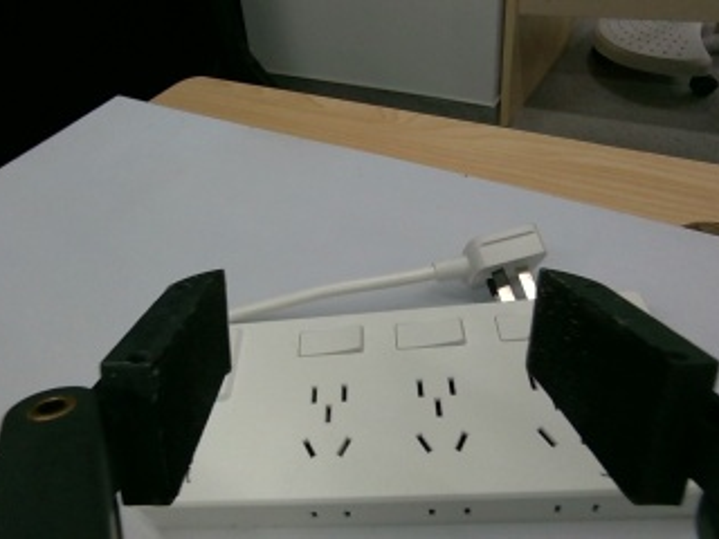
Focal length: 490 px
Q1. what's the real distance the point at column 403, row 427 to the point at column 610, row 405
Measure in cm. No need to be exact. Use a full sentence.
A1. A string stretched from the point at column 403, row 427 to the point at column 610, row 405 would measure 12 centimeters.

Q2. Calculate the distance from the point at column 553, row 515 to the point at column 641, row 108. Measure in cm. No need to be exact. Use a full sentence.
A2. The real-world distance between the point at column 553, row 515 and the point at column 641, row 108 is approximately 156 centimeters.

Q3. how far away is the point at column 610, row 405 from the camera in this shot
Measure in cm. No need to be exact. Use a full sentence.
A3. The point at column 610, row 405 lies at roughly 8 centimeters from the camera.

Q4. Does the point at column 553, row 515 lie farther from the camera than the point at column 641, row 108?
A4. no

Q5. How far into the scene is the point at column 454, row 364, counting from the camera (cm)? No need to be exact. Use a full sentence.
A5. Along the camera's viewing axis, the point at column 454, row 364 is 20 centimeters out.

